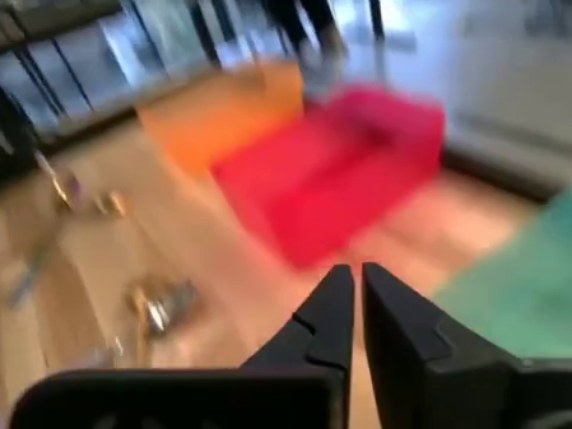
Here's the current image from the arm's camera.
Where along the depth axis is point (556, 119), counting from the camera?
roughly 71.1 in

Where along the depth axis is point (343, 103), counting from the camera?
roughly 16.2 in

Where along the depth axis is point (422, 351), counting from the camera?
roughly 2.4 in

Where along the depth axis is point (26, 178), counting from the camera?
roughly 23.9 in

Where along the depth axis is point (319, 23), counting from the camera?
roughly 127.9 in

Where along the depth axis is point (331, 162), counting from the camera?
roughly 16.9 in

